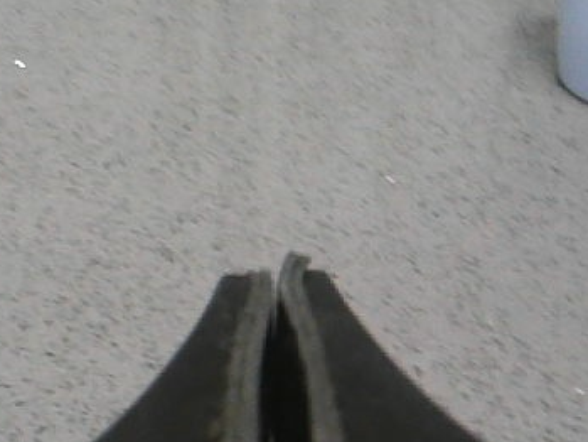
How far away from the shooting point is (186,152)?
37.6 centimetres

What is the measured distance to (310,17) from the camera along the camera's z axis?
46.8 centimetres

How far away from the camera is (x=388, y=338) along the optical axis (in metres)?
0.30

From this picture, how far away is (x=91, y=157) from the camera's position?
370 mm

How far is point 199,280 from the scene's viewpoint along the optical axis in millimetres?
320

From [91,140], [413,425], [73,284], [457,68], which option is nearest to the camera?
[413,425]

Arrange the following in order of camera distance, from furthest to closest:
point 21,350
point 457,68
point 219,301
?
1. point 457,68
2. point 21,350
3. point 219,301

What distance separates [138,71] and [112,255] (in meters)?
0.13

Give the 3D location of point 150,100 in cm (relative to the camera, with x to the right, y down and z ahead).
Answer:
(-7.1, -5.9, 40.3)

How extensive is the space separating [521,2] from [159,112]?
0.23 metres

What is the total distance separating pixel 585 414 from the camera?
286 mm

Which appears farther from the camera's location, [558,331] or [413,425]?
[558,331]

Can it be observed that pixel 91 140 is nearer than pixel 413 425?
No

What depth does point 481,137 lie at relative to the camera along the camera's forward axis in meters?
0.39

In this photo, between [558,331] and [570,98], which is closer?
[558,331]

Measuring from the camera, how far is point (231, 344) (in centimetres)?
9.5

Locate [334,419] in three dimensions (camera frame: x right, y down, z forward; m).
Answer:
(0.004, 0.018, 0.078)

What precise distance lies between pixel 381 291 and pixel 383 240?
2.7cm

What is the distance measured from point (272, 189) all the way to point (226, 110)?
0.201ft

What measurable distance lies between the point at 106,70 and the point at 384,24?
6.27 inches

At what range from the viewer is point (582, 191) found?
367 mm

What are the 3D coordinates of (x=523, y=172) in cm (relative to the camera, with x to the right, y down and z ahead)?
(10.3, -2.2, 37.4)

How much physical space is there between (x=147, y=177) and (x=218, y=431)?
29.5cm
